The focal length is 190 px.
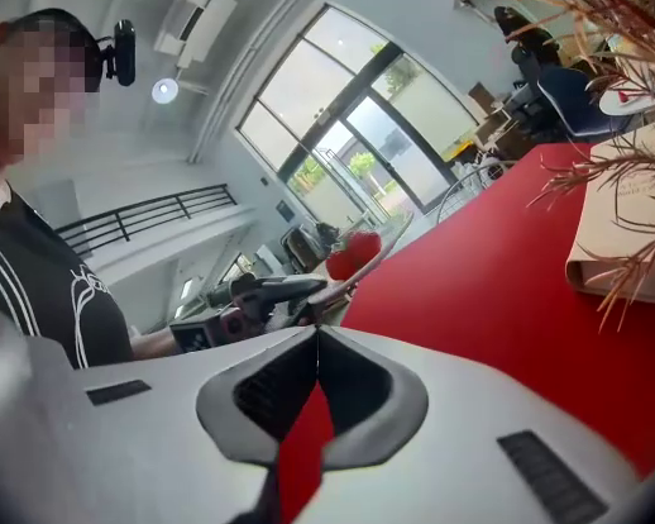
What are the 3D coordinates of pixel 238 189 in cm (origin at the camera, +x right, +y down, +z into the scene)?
(-227.2, -180.9, 433.7)

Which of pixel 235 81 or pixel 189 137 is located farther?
pixel 189 137

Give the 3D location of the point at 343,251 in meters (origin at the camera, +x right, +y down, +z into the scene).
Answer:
(0.017, -0.011, 0.200)

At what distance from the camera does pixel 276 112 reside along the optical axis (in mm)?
3424

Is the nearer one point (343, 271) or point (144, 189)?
point (343, 271)

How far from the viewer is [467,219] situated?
439 mm

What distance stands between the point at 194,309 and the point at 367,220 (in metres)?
7.328

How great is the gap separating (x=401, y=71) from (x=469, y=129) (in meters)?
1.596

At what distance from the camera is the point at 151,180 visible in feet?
10.054

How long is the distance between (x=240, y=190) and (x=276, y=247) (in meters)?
1.723

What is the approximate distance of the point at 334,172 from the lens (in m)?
3.616

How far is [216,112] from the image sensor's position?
3198 mm

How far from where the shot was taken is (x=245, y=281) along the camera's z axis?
0.850ft

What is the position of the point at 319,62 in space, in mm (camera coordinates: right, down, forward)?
(-132, -3973, 2638)

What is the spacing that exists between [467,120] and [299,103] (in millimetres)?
3298

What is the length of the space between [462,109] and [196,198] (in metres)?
5.703

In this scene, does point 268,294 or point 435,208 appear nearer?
point 268,294

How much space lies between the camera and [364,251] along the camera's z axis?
0.639 feet

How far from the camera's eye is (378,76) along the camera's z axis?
2.467 metres

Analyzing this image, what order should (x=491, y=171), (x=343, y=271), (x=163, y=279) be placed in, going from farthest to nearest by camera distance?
1. (x=163, y=279)
2. (x=491, y=171)
3. (x=343, y=271)

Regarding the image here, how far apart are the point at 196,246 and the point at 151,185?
1.899 meters

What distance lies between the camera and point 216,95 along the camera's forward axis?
2881mm

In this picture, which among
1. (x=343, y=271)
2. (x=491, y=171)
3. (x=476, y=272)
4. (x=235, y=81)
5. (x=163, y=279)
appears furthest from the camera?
(x=163, y=279)
